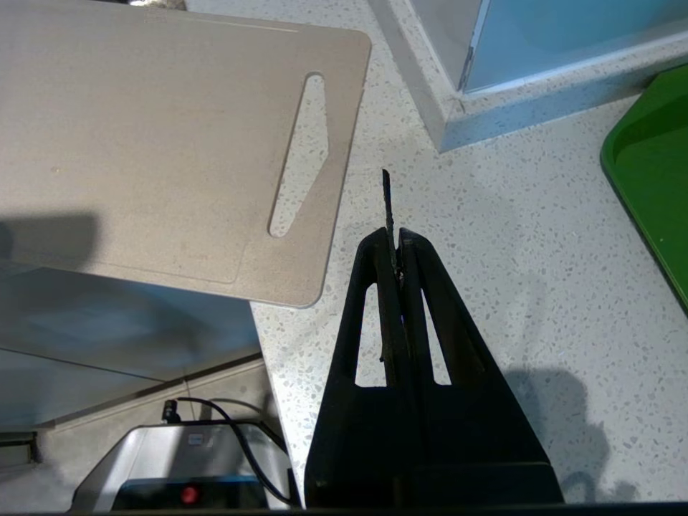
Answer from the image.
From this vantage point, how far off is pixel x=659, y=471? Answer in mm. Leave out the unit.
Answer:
281
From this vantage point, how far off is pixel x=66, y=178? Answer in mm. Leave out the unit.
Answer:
358
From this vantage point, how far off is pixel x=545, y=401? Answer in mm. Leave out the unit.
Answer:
295
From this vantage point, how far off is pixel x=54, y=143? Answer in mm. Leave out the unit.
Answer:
371
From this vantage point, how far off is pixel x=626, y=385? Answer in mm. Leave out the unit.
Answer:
300
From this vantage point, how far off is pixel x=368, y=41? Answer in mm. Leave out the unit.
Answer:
398
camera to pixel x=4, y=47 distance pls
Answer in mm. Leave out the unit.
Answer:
411
